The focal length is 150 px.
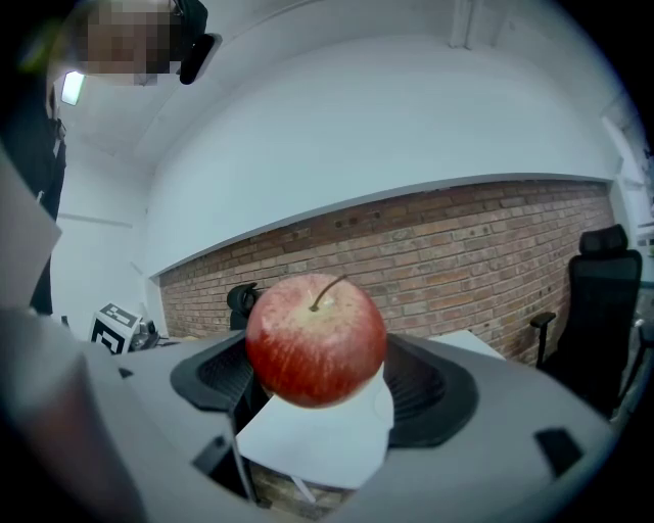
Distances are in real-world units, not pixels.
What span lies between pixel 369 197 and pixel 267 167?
565mm

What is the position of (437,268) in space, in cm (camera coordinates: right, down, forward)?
(52.7, 3.0, 62.0)

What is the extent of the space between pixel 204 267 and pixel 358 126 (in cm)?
141.9

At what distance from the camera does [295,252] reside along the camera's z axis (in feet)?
2.73

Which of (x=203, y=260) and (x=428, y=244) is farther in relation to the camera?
(x=203, y=260)

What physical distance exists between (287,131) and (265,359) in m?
1.03

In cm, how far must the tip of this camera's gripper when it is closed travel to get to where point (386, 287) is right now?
65.8

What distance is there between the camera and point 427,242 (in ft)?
2.10

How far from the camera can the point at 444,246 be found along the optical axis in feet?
2.02

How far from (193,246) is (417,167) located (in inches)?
55.18

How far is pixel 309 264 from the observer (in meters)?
0.81

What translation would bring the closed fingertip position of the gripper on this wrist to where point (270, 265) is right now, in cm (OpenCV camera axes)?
(-30.6, -3.3, 77.3)

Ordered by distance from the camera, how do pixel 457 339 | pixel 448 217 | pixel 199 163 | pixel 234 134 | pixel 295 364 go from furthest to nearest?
pixel 199 163, pixel 234 134, pixel 448 217, pixel 457 339, pixel 295 364

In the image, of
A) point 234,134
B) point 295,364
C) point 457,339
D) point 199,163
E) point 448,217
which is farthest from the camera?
point 199,163

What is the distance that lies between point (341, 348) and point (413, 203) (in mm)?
799

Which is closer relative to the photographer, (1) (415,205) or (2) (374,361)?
(2) (374,361)

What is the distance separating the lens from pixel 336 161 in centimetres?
63.7

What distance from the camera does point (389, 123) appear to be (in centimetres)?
57.2

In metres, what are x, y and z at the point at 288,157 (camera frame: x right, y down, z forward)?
(-0.181, -0.537, 0.701)

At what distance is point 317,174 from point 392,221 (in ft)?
1.37

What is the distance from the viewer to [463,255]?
584mm

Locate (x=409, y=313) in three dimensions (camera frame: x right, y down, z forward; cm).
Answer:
(39.9, 24.0, 65.0)

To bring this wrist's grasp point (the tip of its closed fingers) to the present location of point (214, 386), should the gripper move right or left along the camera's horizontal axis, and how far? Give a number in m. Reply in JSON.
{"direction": "left", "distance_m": 0.040}

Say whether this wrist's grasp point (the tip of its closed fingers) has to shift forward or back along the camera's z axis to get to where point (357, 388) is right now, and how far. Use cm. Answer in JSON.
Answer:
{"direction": "back", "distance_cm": 4.1}

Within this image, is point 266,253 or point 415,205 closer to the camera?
point 415,205

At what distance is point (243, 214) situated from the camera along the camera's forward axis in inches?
30.21

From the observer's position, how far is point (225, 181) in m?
0.82
